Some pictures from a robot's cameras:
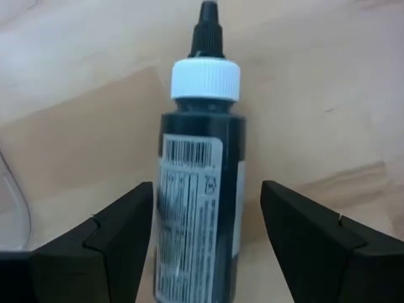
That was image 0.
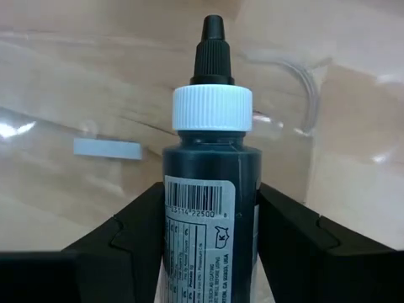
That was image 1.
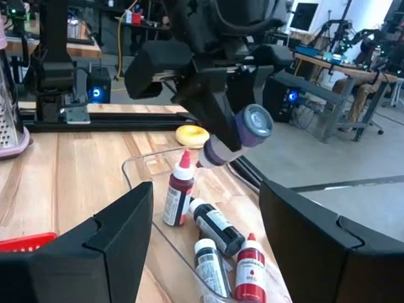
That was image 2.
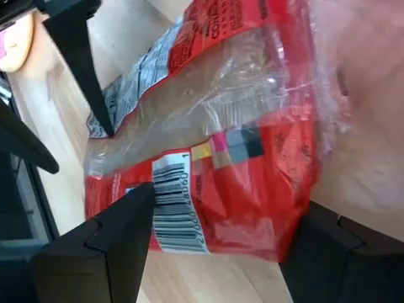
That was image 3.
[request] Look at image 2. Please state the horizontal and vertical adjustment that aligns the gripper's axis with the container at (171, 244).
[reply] 3.3 centimetres to the left, 20.2 centimetres down
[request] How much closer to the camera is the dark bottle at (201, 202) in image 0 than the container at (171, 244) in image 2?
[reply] 28.9 centimetres
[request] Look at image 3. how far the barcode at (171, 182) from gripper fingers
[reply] 1.9 centimetres
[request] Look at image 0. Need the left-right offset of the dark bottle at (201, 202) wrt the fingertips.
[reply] 0.5 centimetres to the left
